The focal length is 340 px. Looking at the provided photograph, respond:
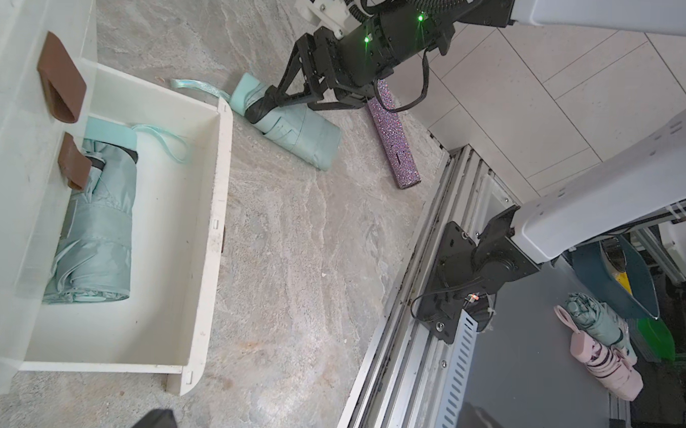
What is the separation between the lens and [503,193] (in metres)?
0.77

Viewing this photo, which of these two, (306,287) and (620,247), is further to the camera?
(620,247)

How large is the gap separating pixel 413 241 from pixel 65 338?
465 mm

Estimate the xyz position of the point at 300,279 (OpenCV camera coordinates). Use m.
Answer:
(-0.056, 0.078, 0.423)

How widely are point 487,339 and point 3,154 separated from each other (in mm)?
632

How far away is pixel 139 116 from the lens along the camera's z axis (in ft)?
1.13

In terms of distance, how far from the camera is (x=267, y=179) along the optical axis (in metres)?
0.44

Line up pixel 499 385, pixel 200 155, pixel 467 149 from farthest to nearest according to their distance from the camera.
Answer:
pixel 467 149
pixel 499 385
pixel 200 155

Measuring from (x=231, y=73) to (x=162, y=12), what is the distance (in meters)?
0.11

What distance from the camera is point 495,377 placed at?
563 mm

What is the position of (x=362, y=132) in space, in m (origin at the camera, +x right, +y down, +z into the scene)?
(0.030, -0.128, 0.584)

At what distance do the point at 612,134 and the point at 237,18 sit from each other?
0.67 m

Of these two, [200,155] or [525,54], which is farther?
[525,54]

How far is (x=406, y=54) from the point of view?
388mm

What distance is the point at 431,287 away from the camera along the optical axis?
53.2 centimetres

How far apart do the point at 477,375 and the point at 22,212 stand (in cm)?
58.5

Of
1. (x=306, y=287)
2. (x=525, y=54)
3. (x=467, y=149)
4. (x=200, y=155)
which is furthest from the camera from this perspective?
(x=467, y=149)

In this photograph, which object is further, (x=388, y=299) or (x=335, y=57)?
(x=388, y=299)

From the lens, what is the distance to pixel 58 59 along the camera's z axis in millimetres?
149

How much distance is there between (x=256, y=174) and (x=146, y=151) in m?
0.13

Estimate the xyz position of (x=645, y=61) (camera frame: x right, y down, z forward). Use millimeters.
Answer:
(467, -221, 574)

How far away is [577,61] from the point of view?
1.975 ft

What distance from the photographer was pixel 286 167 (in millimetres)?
465
